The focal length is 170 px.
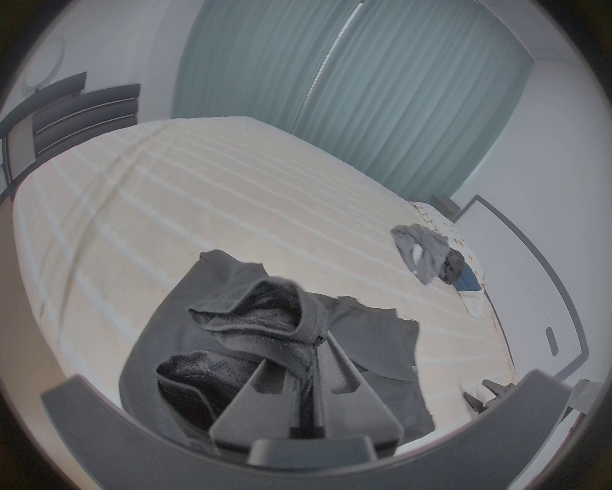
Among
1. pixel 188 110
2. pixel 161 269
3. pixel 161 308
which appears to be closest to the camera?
pixel 161 308

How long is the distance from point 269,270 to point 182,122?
2.773 ft

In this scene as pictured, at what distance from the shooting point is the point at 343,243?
385 millimetres

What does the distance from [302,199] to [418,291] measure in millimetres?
408

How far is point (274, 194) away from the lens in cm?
40.4

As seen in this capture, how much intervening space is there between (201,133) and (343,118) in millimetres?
1203

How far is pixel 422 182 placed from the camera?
136.0 cm

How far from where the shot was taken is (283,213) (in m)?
0.365

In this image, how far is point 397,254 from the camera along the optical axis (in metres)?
0.471

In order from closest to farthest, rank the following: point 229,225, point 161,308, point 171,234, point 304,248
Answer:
point 161,308 → point 171,234 → point 229,225 → point 304,248

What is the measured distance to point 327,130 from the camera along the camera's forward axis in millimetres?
1291

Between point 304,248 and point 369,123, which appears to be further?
point 369,123

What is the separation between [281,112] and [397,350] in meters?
1.764

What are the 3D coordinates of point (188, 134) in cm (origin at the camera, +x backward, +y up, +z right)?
(-46.5, 41.3, -43.3)

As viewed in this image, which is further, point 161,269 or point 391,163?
point 391,163

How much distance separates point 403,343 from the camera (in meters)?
0.229

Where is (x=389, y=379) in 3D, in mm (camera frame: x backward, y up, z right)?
(-177, -189, 120)

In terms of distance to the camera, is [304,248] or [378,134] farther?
[378,134]

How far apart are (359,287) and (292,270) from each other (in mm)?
137

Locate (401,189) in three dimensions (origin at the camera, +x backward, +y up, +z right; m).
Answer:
(-1.457, 0.553, 0.964)

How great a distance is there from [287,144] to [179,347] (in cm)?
97.1

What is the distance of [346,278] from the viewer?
0.311 metres

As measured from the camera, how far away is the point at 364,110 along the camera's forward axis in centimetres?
111.4
